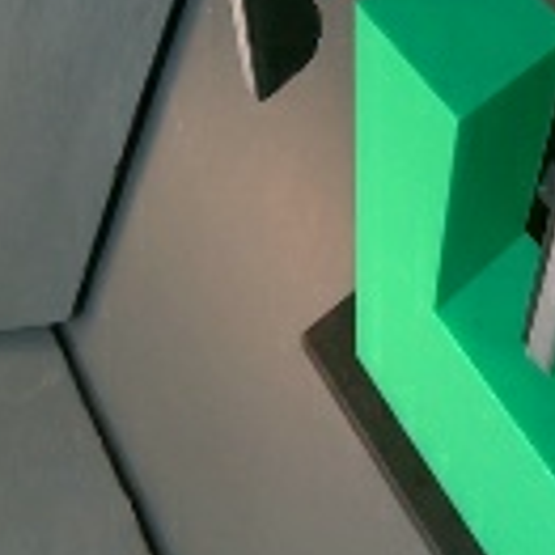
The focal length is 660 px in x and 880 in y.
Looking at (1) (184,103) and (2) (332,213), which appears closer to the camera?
(2) (332,213)

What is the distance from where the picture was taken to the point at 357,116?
0.472ft

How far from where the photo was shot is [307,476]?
10.38 inches

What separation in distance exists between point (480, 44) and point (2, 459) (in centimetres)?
31.9

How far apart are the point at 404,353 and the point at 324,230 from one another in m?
0.089

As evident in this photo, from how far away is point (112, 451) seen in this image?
1.181 feet

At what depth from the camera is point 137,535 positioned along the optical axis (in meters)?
0.333

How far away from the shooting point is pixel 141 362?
0.340m

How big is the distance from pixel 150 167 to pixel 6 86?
70mm

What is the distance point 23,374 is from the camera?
0.381m

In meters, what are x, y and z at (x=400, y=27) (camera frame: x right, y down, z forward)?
(0.023, -0.035, 0.123)

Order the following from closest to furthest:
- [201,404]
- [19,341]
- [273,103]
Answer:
1. [273,103]
2. [201,404]
3. [19,341]

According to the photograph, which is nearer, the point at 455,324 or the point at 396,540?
the point at 455,324

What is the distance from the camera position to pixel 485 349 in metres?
0.142

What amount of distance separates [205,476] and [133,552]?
0.054m

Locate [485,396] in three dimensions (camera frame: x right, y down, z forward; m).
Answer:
(0.046, 0.020, 0.140)

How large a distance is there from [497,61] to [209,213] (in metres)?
0.198

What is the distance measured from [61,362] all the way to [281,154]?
0.177 metres

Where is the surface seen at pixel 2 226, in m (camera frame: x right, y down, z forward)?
(-0.138, -0.019, 0.358)

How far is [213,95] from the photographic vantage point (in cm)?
29.9

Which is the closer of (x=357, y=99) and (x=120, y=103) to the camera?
(x=357, y=99)

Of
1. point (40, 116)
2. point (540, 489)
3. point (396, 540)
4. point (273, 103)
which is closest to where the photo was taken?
point (540, 489)

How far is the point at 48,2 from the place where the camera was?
1.026ft
